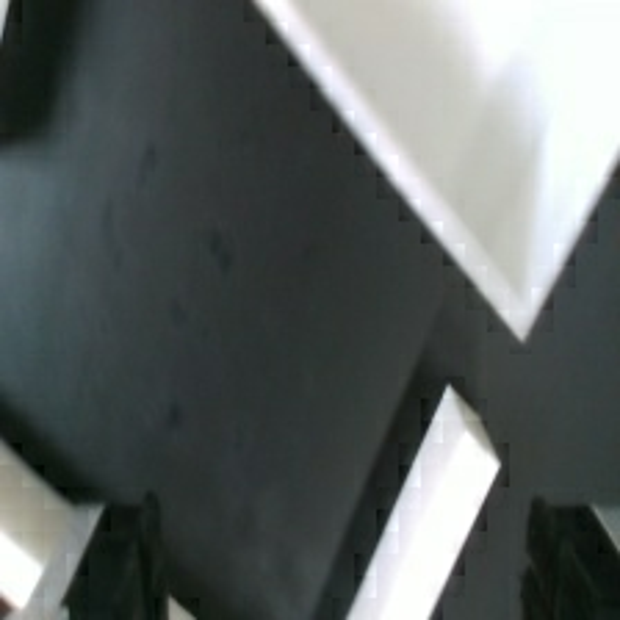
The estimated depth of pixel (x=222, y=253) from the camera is 23cm.
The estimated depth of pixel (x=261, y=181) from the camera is 22cm.
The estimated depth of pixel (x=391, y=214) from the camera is 22cm.
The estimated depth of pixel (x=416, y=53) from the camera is 20cm.
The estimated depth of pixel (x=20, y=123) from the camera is 21cm.
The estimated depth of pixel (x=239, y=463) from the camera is 25cm.
